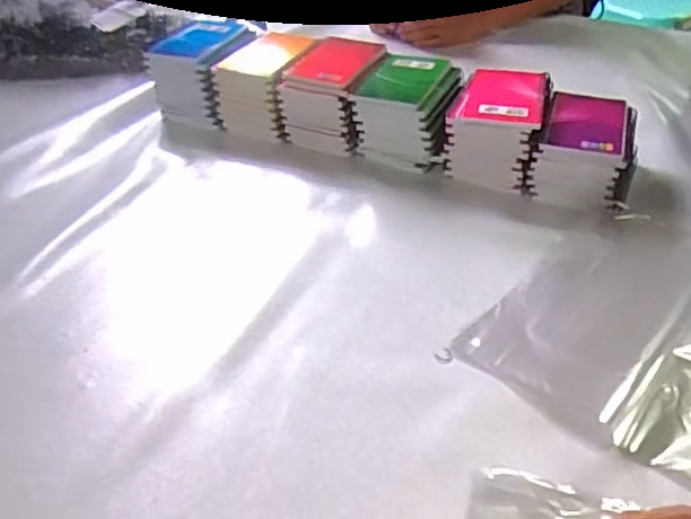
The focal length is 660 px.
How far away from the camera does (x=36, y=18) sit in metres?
0.931

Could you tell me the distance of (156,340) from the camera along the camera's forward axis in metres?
0.549

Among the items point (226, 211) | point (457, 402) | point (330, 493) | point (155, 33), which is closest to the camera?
point (330, 493)

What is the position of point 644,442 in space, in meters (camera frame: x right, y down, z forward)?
(0.209, 0.128, 0.460)

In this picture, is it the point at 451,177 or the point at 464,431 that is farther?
the point at 451,177

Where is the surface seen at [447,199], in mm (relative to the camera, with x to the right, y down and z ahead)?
(111, -66, 718)

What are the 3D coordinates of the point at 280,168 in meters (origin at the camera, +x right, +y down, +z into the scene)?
(-0.076, -0.107, 0.772)

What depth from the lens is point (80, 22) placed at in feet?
3.143

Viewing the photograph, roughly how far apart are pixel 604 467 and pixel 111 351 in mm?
385

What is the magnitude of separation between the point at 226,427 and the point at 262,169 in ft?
1.209

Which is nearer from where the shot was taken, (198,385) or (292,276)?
(198,385)

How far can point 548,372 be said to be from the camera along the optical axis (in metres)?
0.513

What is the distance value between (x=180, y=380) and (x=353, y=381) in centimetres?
13.6

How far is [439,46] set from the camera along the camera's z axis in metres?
1.047

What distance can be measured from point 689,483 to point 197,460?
0.334m

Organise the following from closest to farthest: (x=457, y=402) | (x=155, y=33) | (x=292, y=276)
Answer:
(x=457, y=402)
(x=292, y=276)
(x=155, y=33)

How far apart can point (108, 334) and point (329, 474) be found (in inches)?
8.98

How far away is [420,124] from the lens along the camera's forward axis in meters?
0.701

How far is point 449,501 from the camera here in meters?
0.433

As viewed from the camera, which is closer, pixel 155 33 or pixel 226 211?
pixel 226 211

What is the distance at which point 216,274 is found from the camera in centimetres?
62.8

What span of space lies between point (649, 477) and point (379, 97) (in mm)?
460

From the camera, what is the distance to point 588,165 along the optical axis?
25.77 inches
